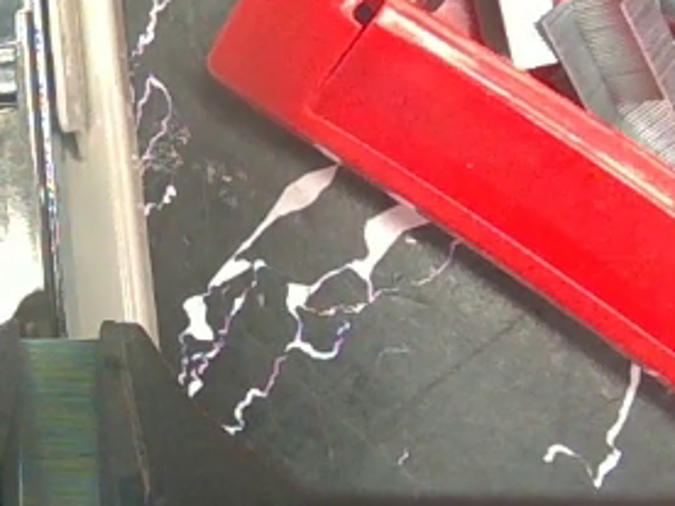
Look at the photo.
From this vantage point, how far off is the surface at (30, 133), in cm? 15.0cm.
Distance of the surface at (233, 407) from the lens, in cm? 18.4cm.
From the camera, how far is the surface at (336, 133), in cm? 14.7cm.
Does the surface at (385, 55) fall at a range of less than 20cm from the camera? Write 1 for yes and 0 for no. 1
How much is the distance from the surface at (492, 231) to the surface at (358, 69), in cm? 3.0cm.
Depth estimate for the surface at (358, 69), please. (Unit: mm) 139mm.
